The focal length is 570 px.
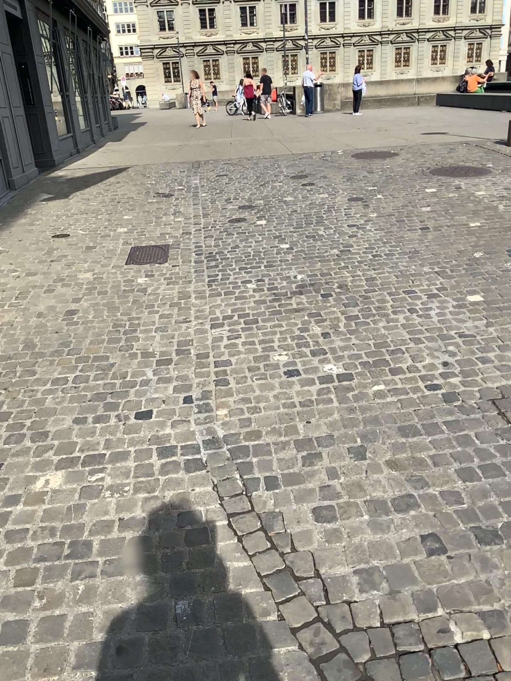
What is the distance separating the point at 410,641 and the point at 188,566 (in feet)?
2.42

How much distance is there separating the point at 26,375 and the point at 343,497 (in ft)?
6.38

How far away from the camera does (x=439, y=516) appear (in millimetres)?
2070

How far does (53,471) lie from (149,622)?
93cm

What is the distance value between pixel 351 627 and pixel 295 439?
0.96 m

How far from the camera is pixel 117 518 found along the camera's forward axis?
7.05 ft

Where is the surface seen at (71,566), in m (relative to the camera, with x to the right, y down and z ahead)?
(-0.62, 0.80, 1.94)

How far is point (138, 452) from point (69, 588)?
29.4 inches

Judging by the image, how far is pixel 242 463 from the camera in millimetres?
2441

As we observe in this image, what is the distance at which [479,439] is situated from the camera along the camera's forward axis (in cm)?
244

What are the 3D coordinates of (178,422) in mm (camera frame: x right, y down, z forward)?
(-367, 434, 2730)

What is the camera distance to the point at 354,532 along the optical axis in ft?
6.68

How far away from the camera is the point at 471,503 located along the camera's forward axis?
6.91 ft

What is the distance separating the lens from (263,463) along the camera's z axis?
95.7 inches

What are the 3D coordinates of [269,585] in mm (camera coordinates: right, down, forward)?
(47, 824, 1847)

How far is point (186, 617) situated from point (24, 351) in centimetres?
223

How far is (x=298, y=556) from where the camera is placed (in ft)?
6.41

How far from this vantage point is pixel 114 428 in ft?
8.87
